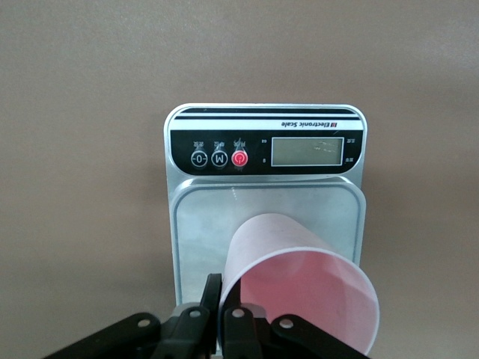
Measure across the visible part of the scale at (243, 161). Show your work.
True size ≈ 13.9 cm
Edges: (169, 205), (361, 193)
Apparent size = √((361 − 169)² + (205 − 193)²) = 192 px
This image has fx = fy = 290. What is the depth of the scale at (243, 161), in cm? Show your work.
Depth = focal length × true size ÷ apparent size = 290 × 13.9 ÷ 192 = 21.0 cm
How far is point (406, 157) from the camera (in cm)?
24.2
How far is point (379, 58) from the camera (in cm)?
21.9
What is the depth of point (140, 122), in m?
0.218
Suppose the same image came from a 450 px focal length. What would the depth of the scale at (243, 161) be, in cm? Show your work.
Depth = focal length × true size ÷ apparent size = 450 × 13.9 ÷ 192 = 32.6 cm
